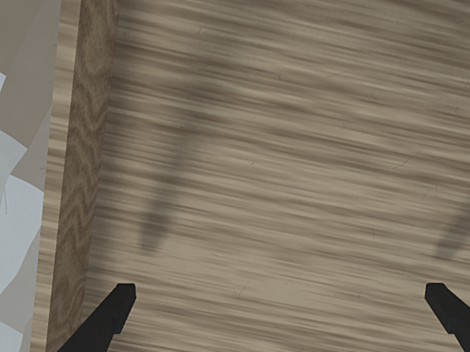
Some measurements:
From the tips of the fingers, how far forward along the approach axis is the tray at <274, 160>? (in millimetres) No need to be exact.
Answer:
11 mm
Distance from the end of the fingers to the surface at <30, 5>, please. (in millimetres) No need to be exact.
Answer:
135 mm
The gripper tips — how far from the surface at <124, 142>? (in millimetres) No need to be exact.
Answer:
80 mm
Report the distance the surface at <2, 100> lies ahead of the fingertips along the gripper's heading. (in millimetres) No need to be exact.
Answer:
16 mm
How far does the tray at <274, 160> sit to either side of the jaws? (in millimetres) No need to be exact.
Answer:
2 mm left
